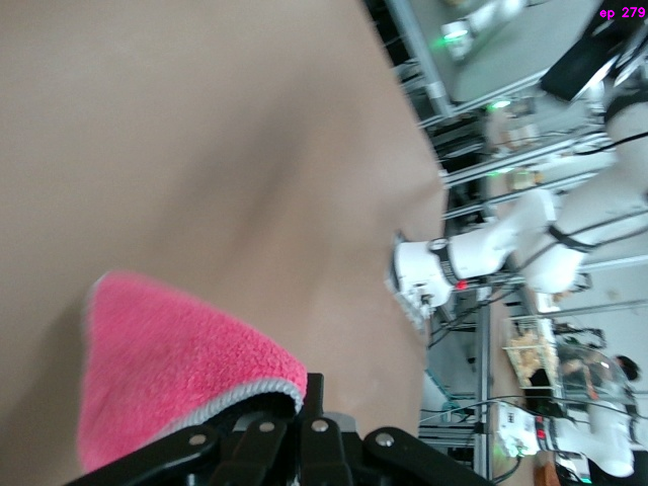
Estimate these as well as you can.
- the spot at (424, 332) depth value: 1113 mm.
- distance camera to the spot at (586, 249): 747 mm.
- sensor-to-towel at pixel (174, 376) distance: 173 mm.
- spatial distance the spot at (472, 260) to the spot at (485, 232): 74 mm.
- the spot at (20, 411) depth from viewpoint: 342 mm.
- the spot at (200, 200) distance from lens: 562 mm.
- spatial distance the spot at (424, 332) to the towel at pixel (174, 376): 1018 mm.
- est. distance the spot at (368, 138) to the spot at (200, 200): 668 mm.
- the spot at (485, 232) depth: 953 mm.
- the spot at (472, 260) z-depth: 955 mm.
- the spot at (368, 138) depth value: 1109 mm.
